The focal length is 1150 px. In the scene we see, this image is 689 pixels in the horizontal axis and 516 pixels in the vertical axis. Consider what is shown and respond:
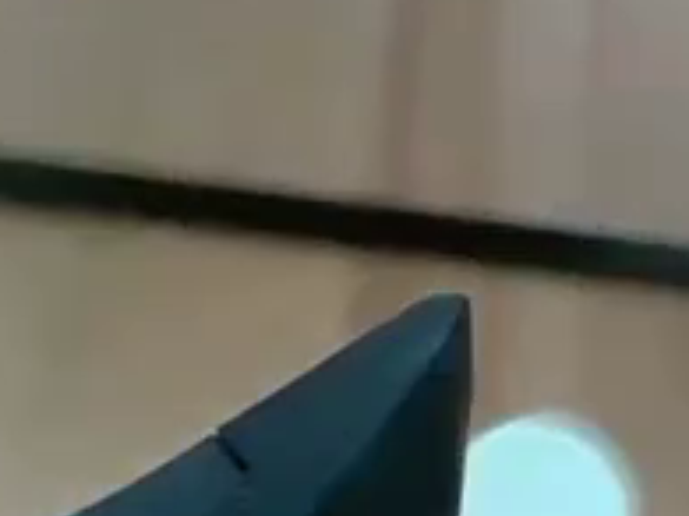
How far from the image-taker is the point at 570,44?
266mm

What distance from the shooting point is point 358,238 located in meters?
0.24

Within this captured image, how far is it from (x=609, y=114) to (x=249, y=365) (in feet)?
0.33

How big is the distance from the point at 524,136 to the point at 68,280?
9.8 cm

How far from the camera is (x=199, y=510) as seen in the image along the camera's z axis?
0.07 metres

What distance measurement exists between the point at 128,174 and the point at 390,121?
54mm

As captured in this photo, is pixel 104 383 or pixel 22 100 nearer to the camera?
pixel 104 383

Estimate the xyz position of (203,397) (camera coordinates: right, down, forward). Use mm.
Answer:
(-25, 25, 224)

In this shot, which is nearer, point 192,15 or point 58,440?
point 58,440

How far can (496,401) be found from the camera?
0.23 metres

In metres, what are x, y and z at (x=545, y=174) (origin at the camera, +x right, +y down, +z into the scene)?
(0.044, -0.018, 0.250)

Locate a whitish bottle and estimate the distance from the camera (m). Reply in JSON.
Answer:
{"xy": [524, 507], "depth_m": 0.154}

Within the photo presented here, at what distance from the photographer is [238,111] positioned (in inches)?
9.86

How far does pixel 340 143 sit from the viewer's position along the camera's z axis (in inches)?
9.82

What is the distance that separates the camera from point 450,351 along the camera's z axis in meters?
0.10

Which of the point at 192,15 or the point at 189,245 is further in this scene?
the point at 192,15

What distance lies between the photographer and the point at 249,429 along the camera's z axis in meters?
0.08

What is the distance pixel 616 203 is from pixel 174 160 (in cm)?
9.4
